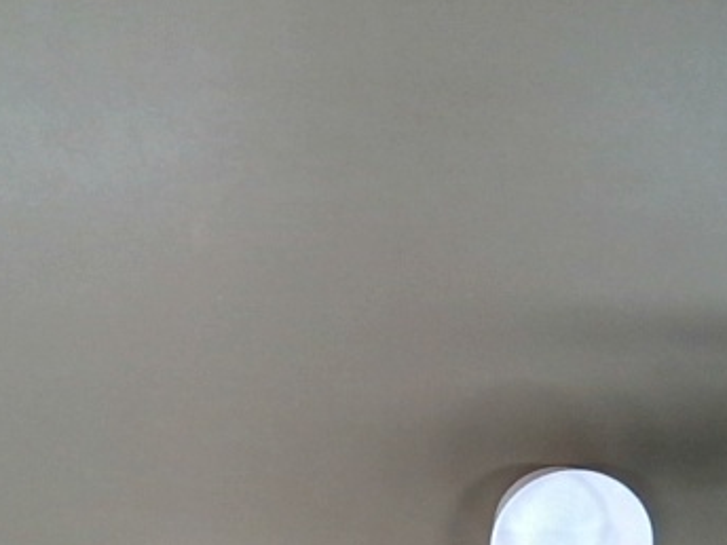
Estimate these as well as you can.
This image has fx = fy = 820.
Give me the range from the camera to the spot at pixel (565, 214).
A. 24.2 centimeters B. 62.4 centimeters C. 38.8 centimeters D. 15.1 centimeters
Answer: B
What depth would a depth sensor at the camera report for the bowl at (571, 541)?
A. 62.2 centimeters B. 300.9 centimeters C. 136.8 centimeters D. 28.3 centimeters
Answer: A
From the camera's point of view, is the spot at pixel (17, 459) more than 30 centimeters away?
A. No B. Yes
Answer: B
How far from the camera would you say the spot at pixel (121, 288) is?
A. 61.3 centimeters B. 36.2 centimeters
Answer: A
